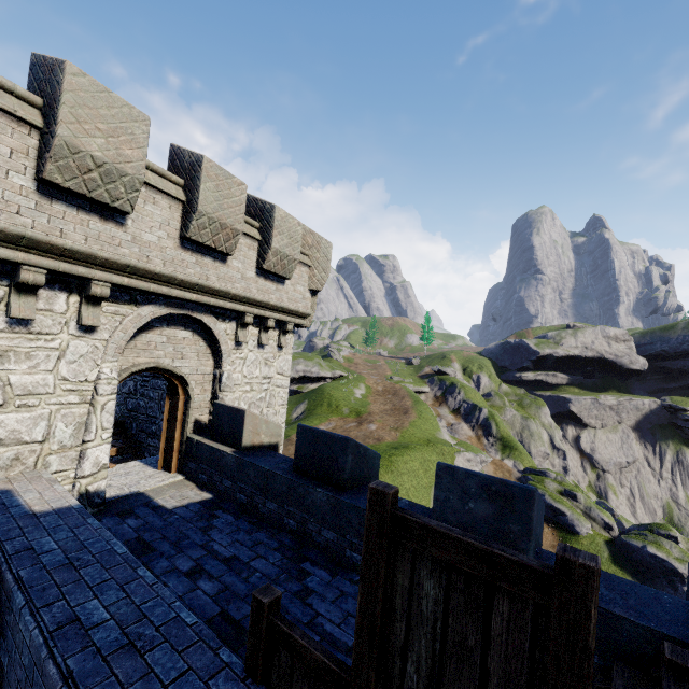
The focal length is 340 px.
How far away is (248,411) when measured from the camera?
812 cm

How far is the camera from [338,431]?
40.8 metres

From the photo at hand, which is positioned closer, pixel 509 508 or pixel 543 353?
pixel 509 508

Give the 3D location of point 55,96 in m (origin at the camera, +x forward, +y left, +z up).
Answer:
(5.21, 4.37, 3.75)

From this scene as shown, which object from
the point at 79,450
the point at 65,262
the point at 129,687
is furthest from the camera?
the point at 79,450

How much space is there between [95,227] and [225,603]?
644 cm

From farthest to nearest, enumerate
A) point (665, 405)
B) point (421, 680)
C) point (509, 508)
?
point (665, 405)
point (509, 508)
point (421, 680)

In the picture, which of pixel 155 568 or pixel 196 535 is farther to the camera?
pixel 196 535

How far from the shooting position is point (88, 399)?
6680 mm

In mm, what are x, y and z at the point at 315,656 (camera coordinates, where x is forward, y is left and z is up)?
(2314, 192, -2094)

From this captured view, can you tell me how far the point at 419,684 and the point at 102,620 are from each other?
2.79 m

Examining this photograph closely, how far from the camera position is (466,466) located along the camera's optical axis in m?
34.7

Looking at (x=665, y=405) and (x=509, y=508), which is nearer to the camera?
(x=509, y=508)

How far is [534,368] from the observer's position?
67.1 m

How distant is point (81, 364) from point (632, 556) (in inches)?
1660

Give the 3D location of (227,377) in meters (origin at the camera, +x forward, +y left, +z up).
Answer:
(9.59, 3.25, -0.91)

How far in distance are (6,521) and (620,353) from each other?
264ft

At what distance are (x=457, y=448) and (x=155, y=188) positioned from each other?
36.2 metres

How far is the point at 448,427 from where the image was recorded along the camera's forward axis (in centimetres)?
4888

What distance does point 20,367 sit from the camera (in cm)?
573

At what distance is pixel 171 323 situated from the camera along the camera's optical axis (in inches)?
336

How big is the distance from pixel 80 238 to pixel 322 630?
7119 millimetres

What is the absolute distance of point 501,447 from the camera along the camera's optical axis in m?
44.5
